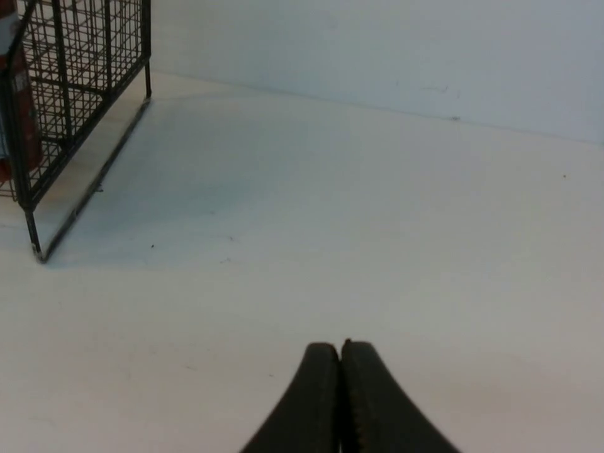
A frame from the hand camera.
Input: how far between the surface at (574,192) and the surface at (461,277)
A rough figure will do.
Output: Approx. 184 millimeters
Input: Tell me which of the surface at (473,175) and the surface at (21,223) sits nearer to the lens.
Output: The surface at (21,223)
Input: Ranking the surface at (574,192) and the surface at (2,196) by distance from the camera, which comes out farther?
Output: The surface at (574,192)
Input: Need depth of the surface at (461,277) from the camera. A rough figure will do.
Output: Approx. 377 millimeters
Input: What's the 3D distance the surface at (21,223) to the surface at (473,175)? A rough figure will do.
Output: Approx. 351 millimeters
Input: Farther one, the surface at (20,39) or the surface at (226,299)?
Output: The surface at (226,299)
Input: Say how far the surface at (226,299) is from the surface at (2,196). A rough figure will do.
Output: Approx. 167 millimeters
